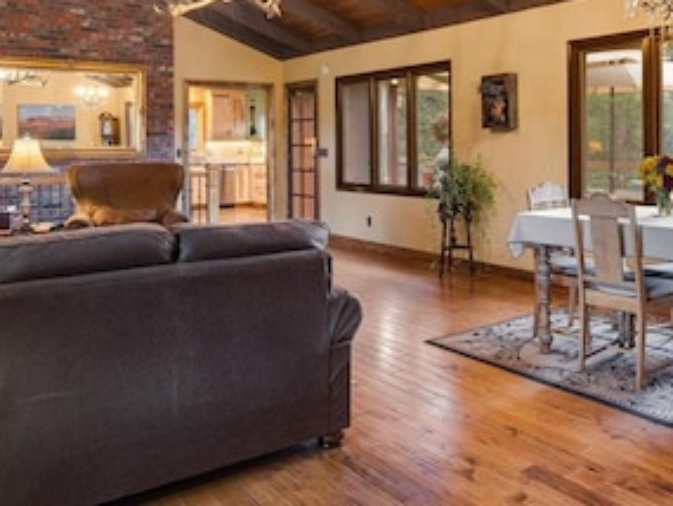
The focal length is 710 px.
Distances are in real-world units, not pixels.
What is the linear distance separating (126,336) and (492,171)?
4787 millimetres

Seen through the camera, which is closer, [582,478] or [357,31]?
[582,478]

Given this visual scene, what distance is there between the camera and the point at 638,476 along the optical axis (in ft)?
8.52

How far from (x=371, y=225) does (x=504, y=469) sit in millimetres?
5715

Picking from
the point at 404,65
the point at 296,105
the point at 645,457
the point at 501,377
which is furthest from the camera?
the point at 296,105

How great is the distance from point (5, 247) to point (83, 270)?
23 cm

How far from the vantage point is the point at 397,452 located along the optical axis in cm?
288

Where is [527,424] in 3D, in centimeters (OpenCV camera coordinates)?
(84, 73, 311)

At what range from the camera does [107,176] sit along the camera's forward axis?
6205mm

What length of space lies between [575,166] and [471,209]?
121 centimetres

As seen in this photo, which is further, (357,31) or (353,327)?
(357,31)

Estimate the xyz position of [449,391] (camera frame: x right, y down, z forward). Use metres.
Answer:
(0.57, 0.67, 3.55)

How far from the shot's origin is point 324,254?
2.78 meters

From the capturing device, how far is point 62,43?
7707 millimetres

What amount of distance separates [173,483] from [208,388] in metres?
0.39

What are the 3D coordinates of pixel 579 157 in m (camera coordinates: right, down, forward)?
(2.03, -0.80, 5.65)

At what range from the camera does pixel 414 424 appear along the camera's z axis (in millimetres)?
3160

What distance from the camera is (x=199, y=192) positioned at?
11191 mm

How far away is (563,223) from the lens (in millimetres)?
3891

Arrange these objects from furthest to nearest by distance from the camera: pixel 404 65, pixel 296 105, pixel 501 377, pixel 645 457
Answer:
pixel 296 105 > pixel 404 65 > pixel 501 377 > pixel 645 457

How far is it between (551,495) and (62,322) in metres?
1.71

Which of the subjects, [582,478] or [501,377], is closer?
[582,478]

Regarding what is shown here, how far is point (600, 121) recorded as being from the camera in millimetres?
5520
